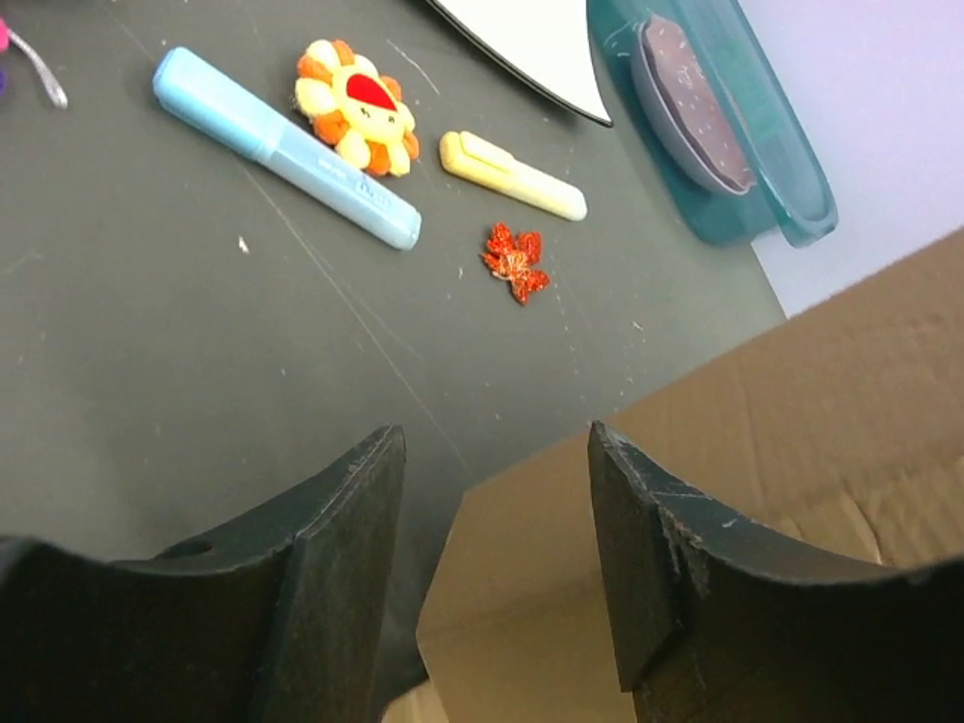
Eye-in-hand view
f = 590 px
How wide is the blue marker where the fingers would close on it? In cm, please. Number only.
2.1
